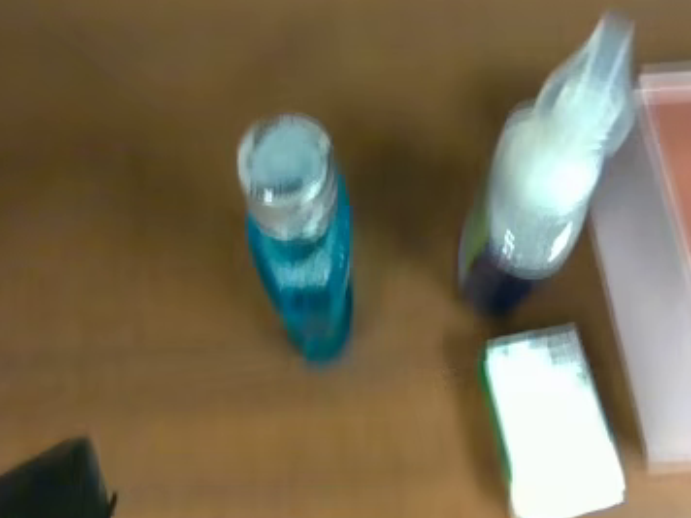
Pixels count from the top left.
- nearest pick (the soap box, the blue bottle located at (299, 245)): The blue bottle
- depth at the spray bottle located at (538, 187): 25.9cm
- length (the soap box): 9.5cm
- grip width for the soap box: 5.9cm
